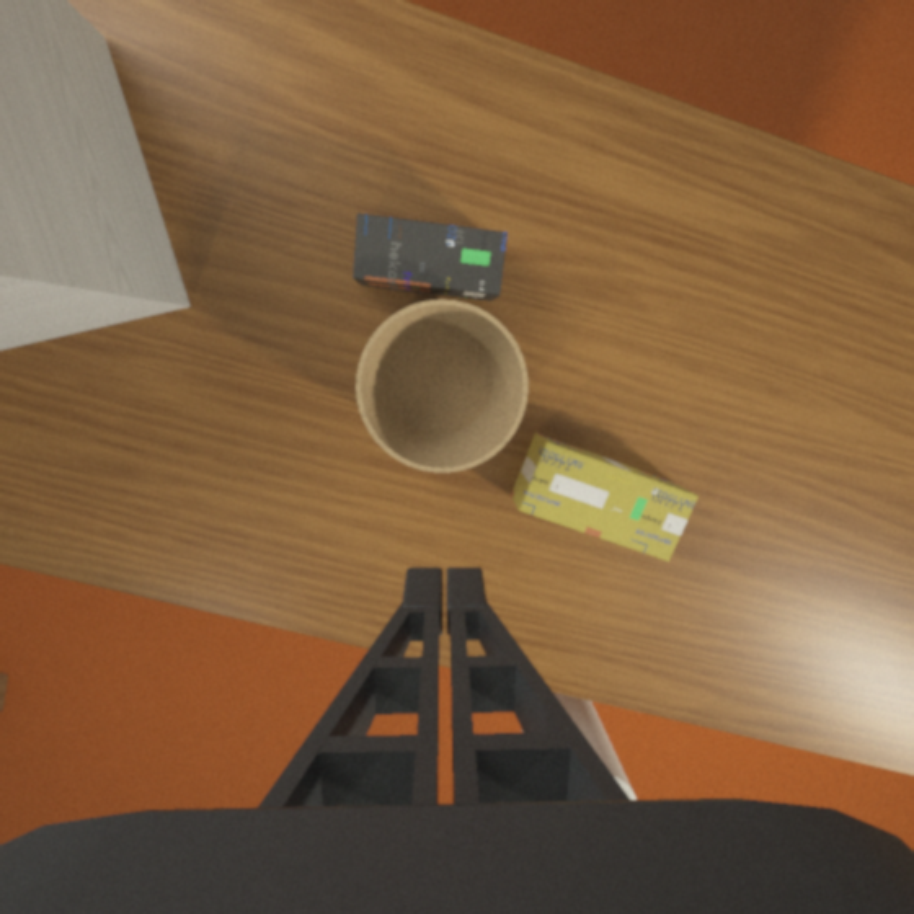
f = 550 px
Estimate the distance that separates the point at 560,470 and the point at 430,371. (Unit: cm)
13.0 cm
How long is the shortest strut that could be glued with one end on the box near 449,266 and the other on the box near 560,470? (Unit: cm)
11.3 cm
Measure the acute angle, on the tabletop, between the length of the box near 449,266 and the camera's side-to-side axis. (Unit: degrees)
6°
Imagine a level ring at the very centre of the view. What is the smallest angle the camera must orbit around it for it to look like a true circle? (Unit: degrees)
12°
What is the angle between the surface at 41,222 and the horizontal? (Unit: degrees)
90°
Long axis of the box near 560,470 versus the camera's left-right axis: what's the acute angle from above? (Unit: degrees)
20°
